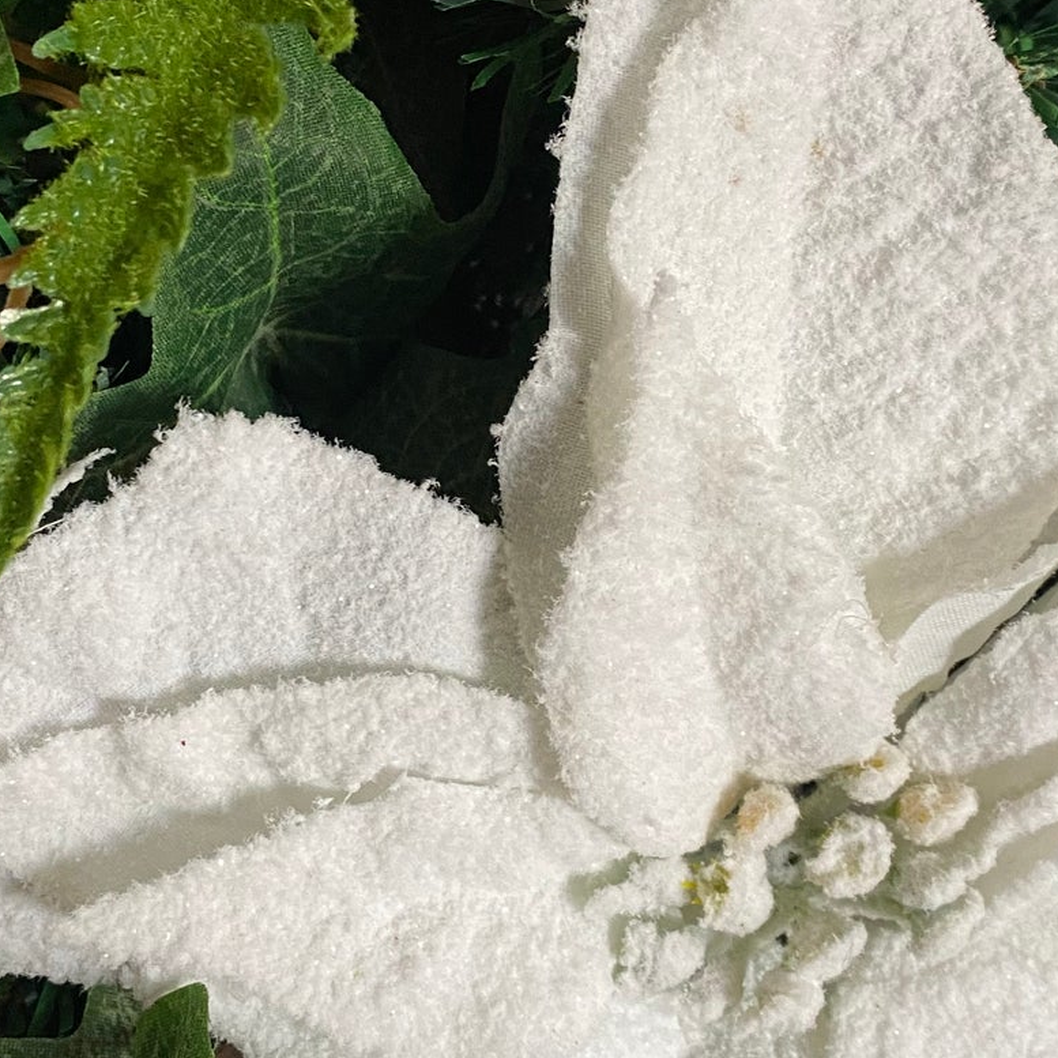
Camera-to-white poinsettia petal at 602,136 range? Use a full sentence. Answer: The estimated depth of the white poinsettia petal at 602,136 from the camera is 280 mm.
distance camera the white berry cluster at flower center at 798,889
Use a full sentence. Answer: The depth of the white berry cluster at flower center at 798,889 is 296 mm.
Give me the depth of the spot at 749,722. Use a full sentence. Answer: The spot at 749,722 has a depth from the camera of 282 mm.
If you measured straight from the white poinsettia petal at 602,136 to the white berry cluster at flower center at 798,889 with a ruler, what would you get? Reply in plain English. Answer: Straight-line distance, the white poinsettia petal at 602,136 to the white berry cluster at flower center at 798,889: 100 mm.
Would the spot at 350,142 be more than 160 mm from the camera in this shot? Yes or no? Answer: yes
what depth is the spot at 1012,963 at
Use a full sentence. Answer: The spot at 1012,963 lies at roughly 285 mm from the camera.
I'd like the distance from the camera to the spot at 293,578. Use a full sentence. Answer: The spot at 293,578 lies at roughly 286 mm from the camera.
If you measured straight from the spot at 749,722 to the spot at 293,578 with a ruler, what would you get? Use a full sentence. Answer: Going straight from the spot at 749,722 to the spot at 293,578 covers 59 mm.
